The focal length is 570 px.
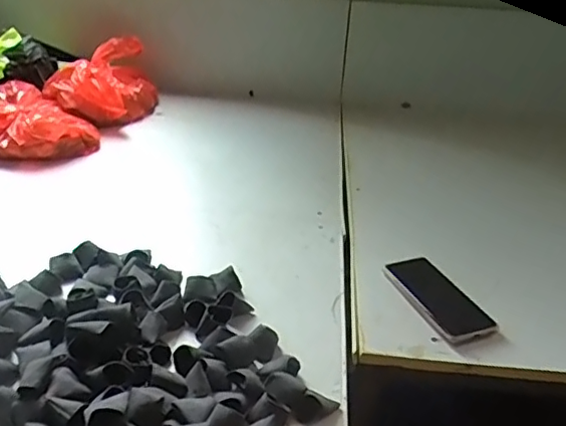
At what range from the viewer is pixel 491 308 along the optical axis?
118.1 centimetres

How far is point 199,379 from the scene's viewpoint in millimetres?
582

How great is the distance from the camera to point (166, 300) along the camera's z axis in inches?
27.10

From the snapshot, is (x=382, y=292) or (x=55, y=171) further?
(x=55, y=171)

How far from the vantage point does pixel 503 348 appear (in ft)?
2.211

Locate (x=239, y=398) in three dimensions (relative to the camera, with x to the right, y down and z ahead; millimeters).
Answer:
(-44, 187, 573)

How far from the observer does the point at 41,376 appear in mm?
564

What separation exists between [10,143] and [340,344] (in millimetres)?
711

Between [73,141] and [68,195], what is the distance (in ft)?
0.475

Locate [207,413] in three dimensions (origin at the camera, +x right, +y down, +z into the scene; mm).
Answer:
(-73, 192, 547)

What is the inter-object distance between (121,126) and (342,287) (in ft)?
2.234

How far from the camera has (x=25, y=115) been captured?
41.66 inches

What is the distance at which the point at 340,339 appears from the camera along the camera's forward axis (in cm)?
68.0

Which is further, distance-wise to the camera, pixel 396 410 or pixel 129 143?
pixel 129 143

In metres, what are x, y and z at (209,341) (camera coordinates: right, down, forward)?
(-0.083, 0.144, 0.642)

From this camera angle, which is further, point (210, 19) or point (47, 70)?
point (210, 19)

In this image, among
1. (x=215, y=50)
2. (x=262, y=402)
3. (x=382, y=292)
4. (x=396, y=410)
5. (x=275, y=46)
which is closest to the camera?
(x=262, y=402)

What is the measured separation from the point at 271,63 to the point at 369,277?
2.583 feet

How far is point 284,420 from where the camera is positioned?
0.556 meters

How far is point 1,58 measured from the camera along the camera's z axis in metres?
1.157

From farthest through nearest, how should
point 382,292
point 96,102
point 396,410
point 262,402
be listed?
1. point 96,102
2. point 396,410
3. point 382,292
4. point 262,402

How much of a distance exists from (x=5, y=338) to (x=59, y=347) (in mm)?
65

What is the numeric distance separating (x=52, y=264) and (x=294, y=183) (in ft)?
1.317
